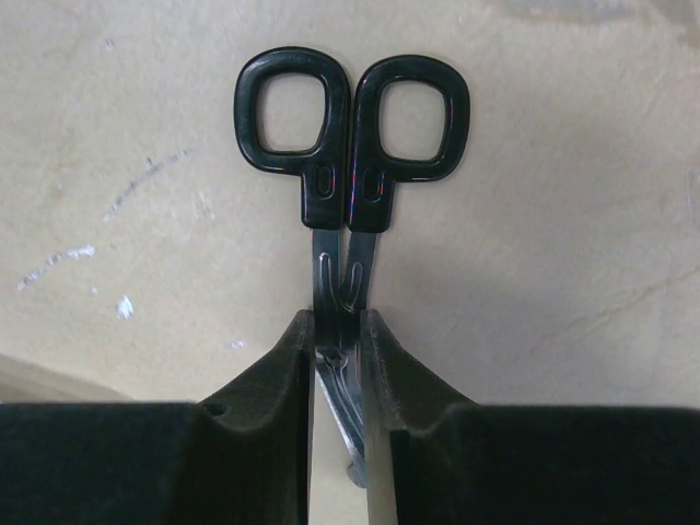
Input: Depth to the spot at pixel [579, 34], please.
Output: The depth is 124 mm.
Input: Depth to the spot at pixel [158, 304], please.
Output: The depth is 151 mm.
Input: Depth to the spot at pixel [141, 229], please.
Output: The depth is 142 mm.
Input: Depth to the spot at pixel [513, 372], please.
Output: The depth is 159 mm.
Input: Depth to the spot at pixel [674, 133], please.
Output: The depth is 132 mm.
